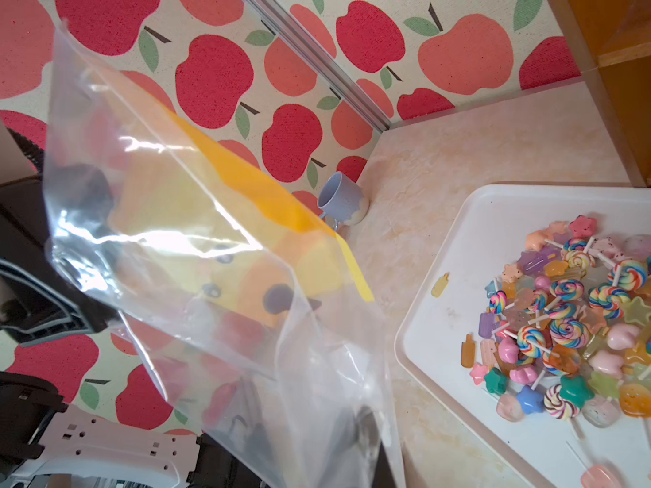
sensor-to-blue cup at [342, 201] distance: 644 mm.
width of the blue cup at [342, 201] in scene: 114 mm.
